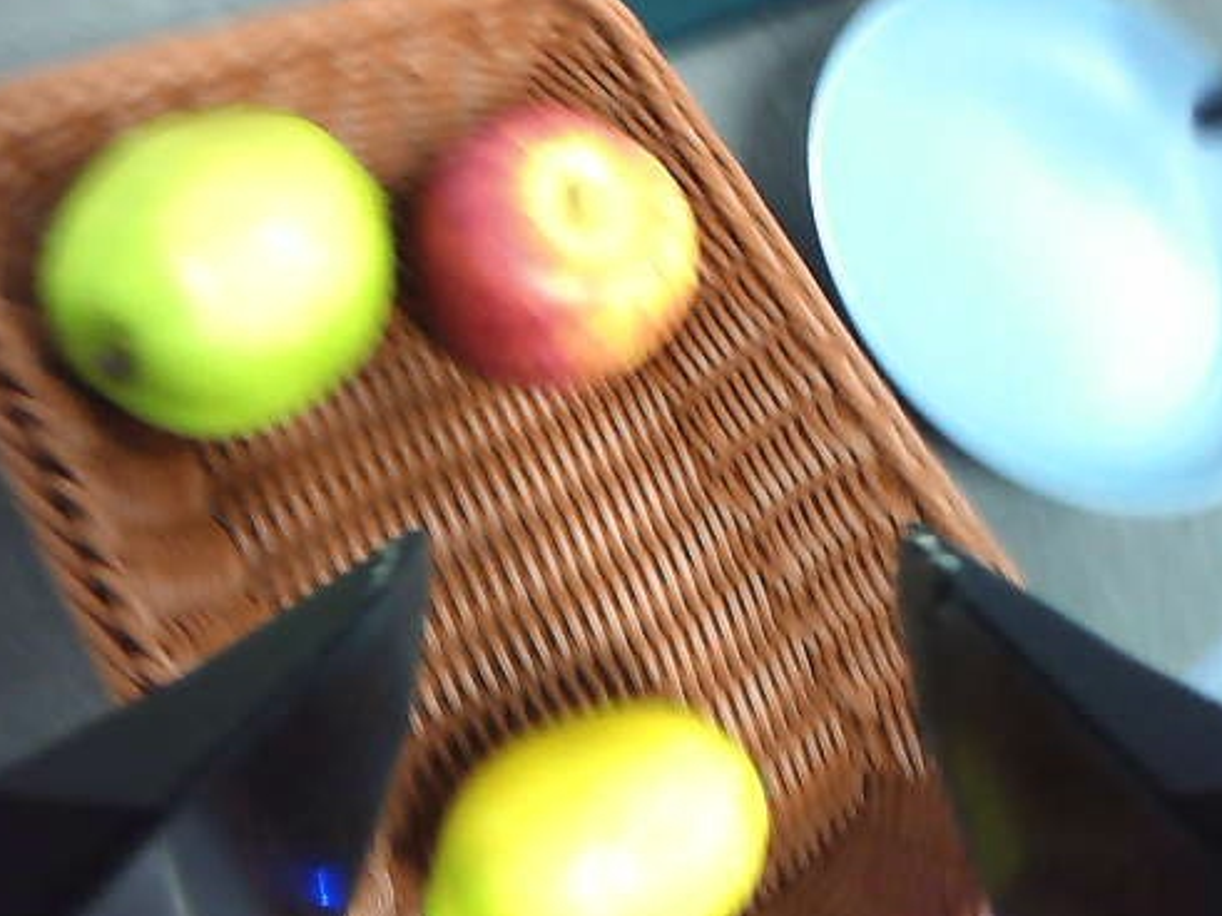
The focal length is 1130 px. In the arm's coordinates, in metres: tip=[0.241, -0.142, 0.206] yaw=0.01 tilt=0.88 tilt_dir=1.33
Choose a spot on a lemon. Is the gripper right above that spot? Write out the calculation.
Lemon: pixel (598, 822)
Going straight down, the gripper lands at: (485, 776)
Gap right in the image ≈ 0.024 m
Gap up in the image ≈ -0.009 m
Image right, in the arm's axes = (cos(yaw), sin(yaw)) = (cos(0.01), sin(0.01)) = (1.000, 0.010)
Image up, in the arm's axes = (-sin(yaw), cos(yaw)) = (-0.010, 1.000)
Move = gap right × image right + gap up × image up = 0.024 × (1.000, 0.010) + (-0.009) × (-0.010, 1.000) = (0.024, -0.009) m
Goal = tip + move = (0.241, -0.142) + (0.024, -0.009) = (0.265, -0.151) m
Distance to move = √(0.024² + (-0.009)²) = 0.026 m
Lined up (within 0.02 m)? 0.026 ≥ 0.02, so no
